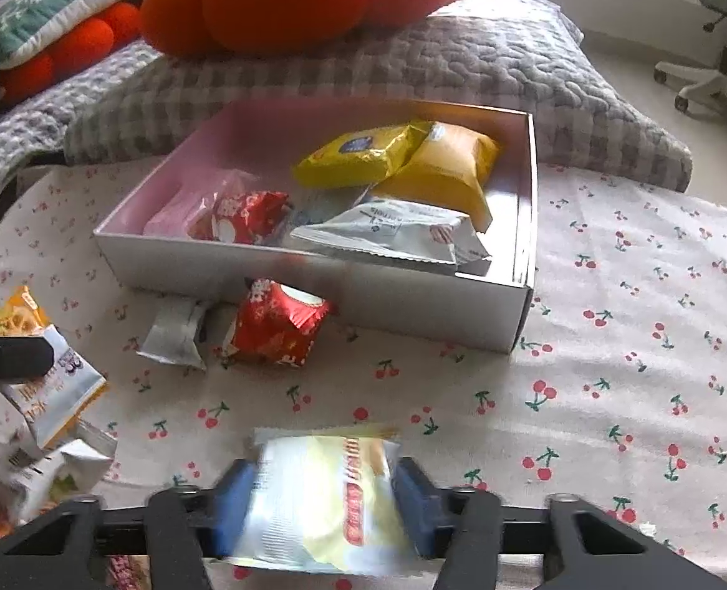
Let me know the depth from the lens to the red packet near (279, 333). ~197 mm.
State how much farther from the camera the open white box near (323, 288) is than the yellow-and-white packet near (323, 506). ~110 mm.
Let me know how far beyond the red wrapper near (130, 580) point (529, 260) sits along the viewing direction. ~72 mm.
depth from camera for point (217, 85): ~396 mm.
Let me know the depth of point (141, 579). ~133 mm.
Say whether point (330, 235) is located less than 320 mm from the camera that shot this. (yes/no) Yes.
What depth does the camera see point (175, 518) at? ~74 mm.
